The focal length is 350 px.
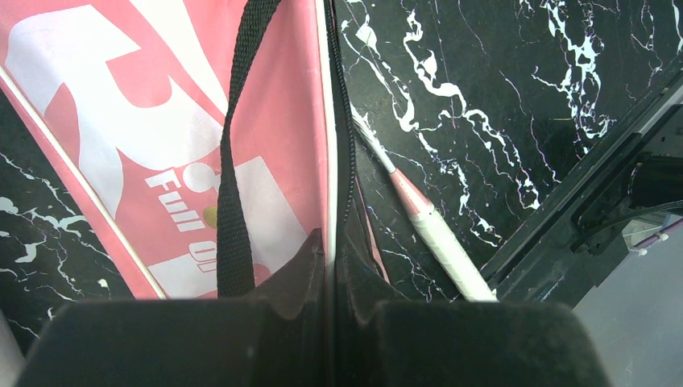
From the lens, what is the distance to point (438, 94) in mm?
304

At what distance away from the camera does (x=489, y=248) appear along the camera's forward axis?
0.363 metres

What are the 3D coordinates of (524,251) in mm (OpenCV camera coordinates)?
(210, 59, 383)

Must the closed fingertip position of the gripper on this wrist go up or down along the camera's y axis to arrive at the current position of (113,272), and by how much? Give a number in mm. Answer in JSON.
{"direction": "down", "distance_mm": 36}

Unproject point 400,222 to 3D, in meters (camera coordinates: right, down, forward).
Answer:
(0.060, 0.023, 0.320)

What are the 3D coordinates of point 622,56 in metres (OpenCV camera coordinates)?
(0.306, -0.150, 0.366)

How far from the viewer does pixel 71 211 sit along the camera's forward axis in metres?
0.232

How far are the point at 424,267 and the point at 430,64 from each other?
186mm

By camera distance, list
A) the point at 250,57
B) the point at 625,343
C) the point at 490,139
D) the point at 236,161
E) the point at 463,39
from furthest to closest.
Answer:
the point at 625,343
the point at 490,139
the point at 463,39
the point at 236,161
the point at 250,57

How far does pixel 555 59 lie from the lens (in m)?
0.337

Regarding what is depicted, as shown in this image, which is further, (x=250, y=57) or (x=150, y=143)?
(x=150, y=143)

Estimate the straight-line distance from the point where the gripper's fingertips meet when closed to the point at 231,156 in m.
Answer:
0.109

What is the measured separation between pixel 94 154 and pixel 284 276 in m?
0.201

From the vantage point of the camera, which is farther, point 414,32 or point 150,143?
point 414,32

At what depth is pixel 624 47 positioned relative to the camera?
0.364 meters

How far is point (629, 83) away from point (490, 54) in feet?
0.635

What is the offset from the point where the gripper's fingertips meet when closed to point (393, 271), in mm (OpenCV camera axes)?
(57, 52, 180)

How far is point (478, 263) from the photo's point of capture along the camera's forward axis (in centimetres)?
36.2

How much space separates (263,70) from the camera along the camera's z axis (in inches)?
7.51

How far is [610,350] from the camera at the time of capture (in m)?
0.480

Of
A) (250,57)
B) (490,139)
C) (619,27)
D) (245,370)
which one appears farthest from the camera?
(619,27)

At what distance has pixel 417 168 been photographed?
313 mm

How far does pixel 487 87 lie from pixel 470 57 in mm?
33

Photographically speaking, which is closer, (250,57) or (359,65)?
(250,57)

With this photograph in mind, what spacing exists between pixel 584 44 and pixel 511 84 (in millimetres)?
98

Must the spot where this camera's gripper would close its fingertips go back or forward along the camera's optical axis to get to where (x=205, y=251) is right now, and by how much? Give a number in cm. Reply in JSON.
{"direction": "forward", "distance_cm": 10.8}

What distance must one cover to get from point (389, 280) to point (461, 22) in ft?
0.776
